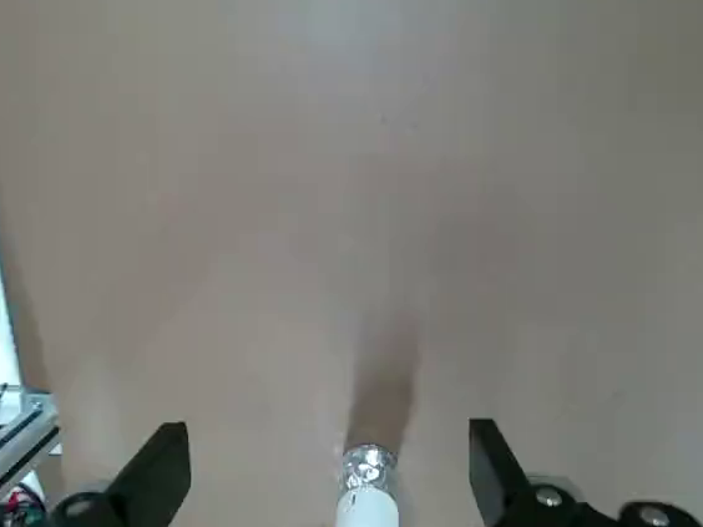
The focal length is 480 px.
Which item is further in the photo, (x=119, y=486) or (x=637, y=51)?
(x=637, y=51)

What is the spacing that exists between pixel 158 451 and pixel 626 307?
45.6cm

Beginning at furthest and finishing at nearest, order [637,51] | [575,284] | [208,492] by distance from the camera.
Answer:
[208,492] → [575,284] → [637,51]

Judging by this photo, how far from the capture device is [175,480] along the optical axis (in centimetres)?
13.3

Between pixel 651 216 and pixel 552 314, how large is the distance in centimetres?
12.5

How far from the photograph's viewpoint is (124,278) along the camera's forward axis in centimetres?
48.4

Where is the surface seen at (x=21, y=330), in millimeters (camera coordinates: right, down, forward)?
(-347, 71, 510)

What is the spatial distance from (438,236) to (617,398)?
252 millimetres

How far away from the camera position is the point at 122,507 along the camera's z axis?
0.107m

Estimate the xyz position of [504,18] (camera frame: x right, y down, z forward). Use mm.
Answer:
(127, -204, 392)

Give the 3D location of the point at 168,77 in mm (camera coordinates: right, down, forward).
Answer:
(-162, -165, 425)

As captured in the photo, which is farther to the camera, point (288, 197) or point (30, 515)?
point (30, 515)

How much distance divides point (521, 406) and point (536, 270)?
0.478ft

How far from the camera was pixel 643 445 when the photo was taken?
0.498 metres

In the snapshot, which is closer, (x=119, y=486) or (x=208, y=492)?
(x=119, y=486)

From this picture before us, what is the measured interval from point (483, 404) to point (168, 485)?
41.9 cm

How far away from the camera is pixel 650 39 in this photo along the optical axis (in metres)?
0.388

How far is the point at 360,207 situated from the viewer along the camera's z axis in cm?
44.6

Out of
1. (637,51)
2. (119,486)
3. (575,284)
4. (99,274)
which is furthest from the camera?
(99,274)

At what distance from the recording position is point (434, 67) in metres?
0.407

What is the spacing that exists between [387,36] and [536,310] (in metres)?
0.287

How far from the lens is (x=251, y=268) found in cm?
47.1

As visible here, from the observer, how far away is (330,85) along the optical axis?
1.369ft
